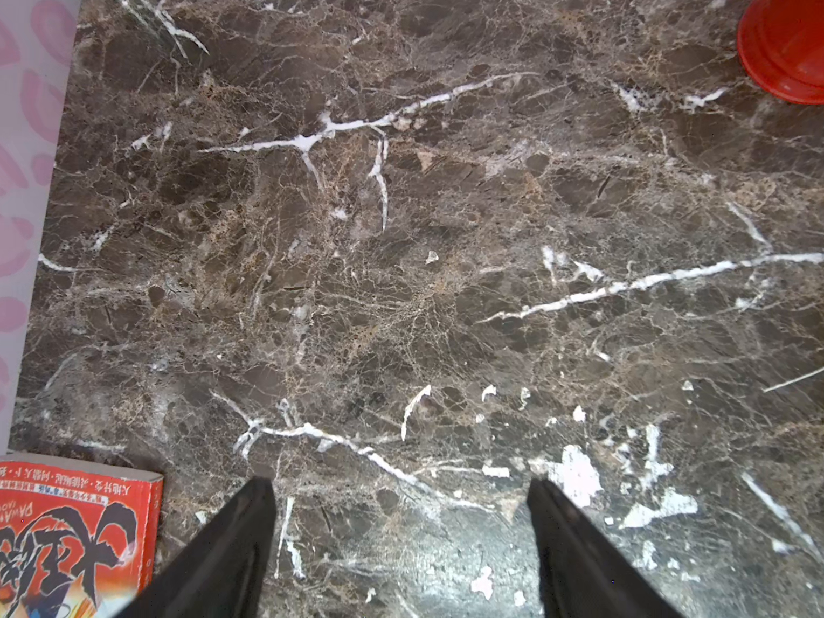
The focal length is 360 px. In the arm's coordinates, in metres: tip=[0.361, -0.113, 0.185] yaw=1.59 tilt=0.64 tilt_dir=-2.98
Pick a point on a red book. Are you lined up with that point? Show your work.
Red book: pixel (66, 529)
Going straight down, the gripper lands at: (423, 408)
Offset right in the picture ~ -0.278 m
Offset up in the picture ~ -0.087 m
Picture right, in the arm's axes = (cos(yaw), sin(yaw)) = (cos(1.59), sin(1.59)) = (-0.019, 1.000)
Picture up, in the arm's axes = (-sin(yaw), cos(yaw)) = (-1.000, -0.019)
Move = offset right * picture right + offset up * picture up = -0.278 * (-0.019, 1.000) + (-0.087) * (-1.000, -0.019) = (0.092, -0.276) m
New position = tip + move = (0.361, -0.113) + (0.092, -0.276) = (0.453, -0.389) m
Length of the move = sqrt(0.092**2 + (-0.276)**2) = 0.291 m
Lined up (within 0.02 m)? 0.291 >= 0.02, so no
